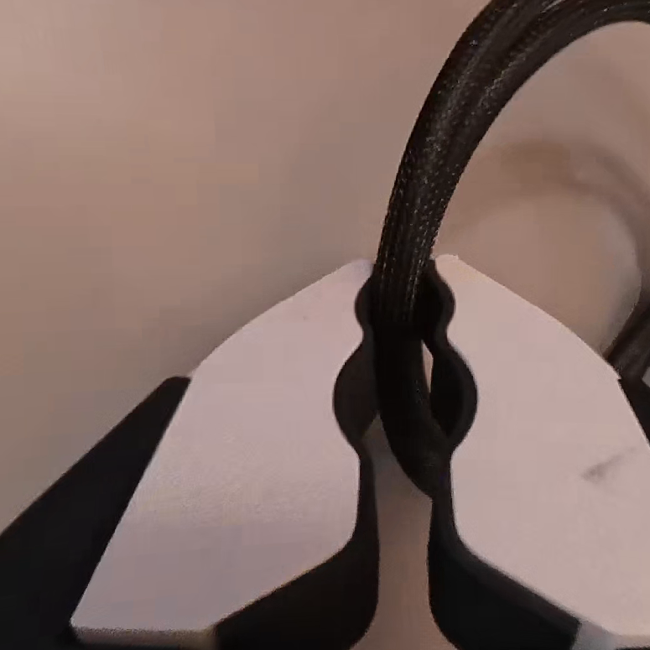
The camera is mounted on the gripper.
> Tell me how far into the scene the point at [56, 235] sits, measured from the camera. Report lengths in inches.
approx. 6.0 in
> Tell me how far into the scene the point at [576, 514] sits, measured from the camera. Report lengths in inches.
approx. 2.9 in
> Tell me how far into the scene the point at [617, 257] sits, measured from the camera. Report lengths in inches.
approx. 7.8 in
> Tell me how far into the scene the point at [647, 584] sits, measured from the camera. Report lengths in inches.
approx. 2.6 in
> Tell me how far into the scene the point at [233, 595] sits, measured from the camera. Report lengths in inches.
approx. 2.7 in
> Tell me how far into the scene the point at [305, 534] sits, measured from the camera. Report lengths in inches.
approx. 2.9 in
